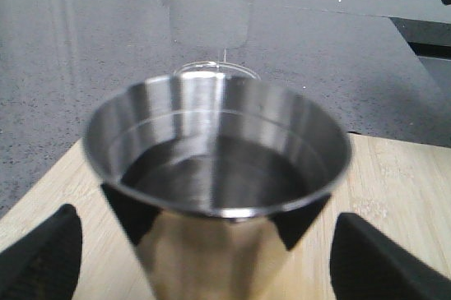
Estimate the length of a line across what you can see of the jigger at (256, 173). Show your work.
Physical size ≈ 7.0 cm
Opposite edges: (127, 236), (345, 131)
Apparent size = √((345 - 127)² + (236 - 131)²) = 242 px
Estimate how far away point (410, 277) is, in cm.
7.8
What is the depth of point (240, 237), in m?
0.092
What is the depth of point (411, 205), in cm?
23.3
